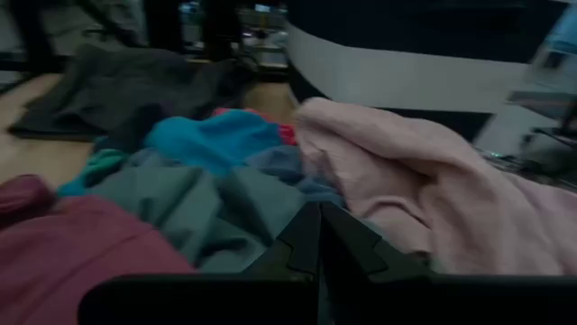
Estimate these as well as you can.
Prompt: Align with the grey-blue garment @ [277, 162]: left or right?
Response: left

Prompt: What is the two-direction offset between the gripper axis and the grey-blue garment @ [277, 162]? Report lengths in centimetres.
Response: left 2.6 cm; down 5.7 cm

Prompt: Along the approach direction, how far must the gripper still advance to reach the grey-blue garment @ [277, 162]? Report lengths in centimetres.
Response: approx. 21.0 cm

